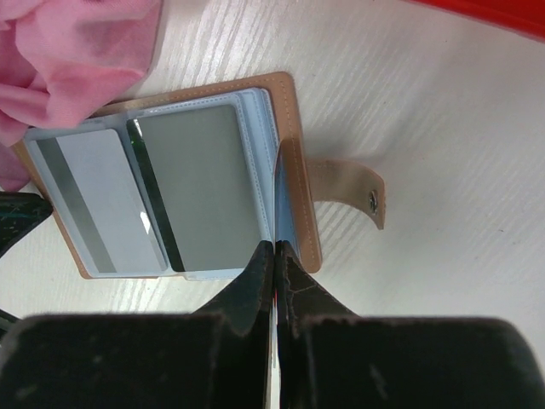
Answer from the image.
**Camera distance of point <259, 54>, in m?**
Roughly 0.160m

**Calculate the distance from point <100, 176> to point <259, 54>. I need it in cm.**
Roughly 10.8cm

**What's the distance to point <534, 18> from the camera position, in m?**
Roughly 0.110m

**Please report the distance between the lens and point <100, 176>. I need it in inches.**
Roughly 7.9in

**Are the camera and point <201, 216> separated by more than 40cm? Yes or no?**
No

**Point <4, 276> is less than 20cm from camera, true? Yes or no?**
No

